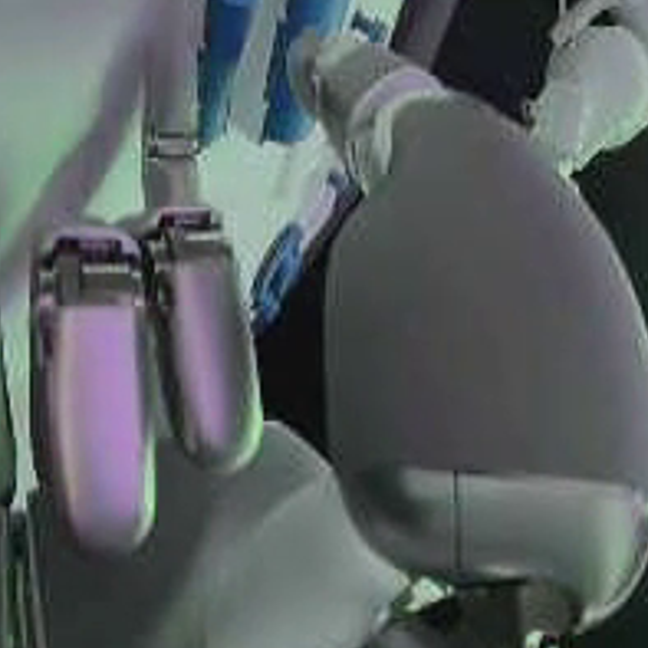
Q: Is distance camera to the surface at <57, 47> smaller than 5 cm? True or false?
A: false
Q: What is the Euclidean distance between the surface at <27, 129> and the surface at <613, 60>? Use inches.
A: about 17.8 in
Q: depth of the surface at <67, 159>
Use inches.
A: about 4.2 in
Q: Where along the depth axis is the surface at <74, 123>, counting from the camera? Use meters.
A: about 0.100 m
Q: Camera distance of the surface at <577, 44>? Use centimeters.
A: about 35.0 cm
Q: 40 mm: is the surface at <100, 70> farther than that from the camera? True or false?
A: true
